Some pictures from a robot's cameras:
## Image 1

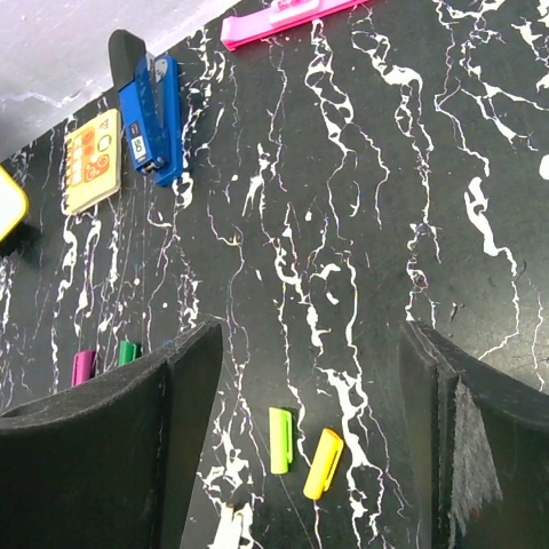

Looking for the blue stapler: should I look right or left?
left
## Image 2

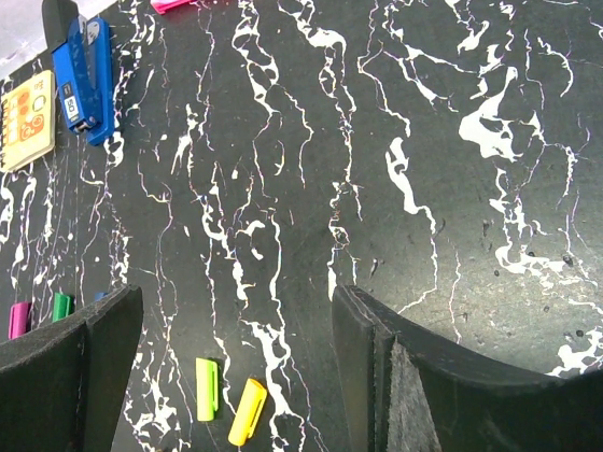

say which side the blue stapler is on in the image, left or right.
left
